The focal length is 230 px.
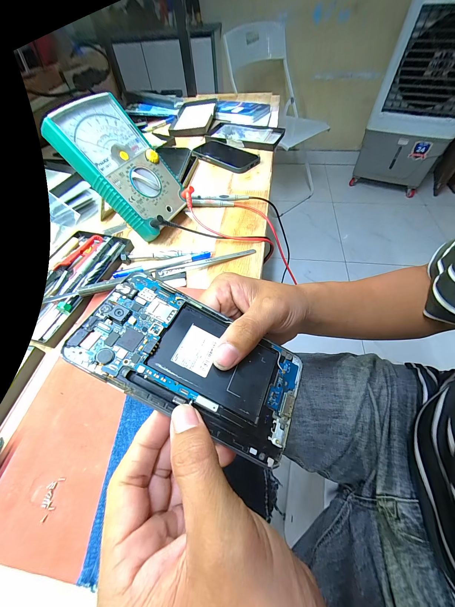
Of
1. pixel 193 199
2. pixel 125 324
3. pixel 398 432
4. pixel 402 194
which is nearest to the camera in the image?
pixel 125 324

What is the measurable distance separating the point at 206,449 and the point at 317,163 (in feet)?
7.934

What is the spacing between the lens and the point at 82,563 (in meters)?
0.148

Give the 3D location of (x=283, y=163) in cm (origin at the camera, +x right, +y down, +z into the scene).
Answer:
(50.5, -125.6, 204.9)

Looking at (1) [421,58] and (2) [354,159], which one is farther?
(2) [354,159]

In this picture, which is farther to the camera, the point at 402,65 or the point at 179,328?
the point at 402,65

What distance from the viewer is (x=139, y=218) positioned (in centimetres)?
31.1

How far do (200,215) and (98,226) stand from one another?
7.11 inches

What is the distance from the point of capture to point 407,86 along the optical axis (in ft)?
4.139

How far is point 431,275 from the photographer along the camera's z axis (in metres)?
0.291

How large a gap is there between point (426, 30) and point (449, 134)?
0.535 meters

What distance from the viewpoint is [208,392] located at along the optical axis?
0.147m

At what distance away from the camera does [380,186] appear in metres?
1.675

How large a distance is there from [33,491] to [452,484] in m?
0.365

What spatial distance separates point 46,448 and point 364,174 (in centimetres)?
210.9

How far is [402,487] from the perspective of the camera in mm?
261

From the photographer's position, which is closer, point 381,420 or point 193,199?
point 381,420

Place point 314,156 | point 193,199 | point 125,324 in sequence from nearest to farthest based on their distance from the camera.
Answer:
point 125,324 < point 193,199 < point 314,156

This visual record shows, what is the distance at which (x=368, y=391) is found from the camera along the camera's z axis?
0.332 metres

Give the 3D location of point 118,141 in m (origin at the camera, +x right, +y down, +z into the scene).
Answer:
(-0.148, -0.219, 0.307)

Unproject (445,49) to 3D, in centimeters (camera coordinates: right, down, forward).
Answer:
(109.3, -127.3, 113.8)

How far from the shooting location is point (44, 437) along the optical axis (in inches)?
7.66

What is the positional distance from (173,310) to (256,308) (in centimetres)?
6.1
